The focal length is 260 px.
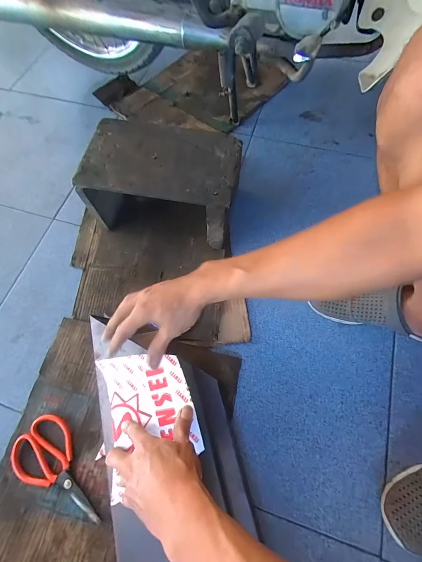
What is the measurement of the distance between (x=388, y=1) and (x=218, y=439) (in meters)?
0.764

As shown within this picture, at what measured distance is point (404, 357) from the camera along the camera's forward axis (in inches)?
19.51

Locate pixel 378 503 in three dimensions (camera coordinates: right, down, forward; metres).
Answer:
(0.267, 0.355, 0.419)

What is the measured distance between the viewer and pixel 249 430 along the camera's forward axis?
0.462 meters

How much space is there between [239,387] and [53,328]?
399 millimetres

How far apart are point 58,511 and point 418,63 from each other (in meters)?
0.720

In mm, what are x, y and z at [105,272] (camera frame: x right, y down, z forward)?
(-231, -19, 578)

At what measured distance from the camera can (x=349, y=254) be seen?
249 mm

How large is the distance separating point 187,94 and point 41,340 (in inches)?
31.53

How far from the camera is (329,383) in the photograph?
0.487 metres

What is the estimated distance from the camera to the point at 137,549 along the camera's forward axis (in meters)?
0.340

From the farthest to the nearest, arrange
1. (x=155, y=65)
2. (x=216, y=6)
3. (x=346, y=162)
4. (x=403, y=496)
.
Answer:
(x=155, y=65) > (x=346, y=162) > (x=216, y=6) > (x=403, y=496)

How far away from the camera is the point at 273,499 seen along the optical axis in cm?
42.5

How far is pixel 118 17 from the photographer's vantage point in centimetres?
56.7

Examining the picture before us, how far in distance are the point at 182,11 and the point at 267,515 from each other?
98.6 cm

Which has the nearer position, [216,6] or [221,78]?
[216,6]

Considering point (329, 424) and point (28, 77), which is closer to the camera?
point (329, 424)

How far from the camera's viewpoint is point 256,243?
0.603m

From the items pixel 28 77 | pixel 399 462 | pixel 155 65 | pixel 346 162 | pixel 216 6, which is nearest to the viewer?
pixel 399 462

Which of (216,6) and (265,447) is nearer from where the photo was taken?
(265,447)

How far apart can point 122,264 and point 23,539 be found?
1.585ft

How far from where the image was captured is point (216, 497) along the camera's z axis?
386 mm

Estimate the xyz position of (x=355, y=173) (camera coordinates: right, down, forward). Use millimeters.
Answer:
(362, -271, 661)
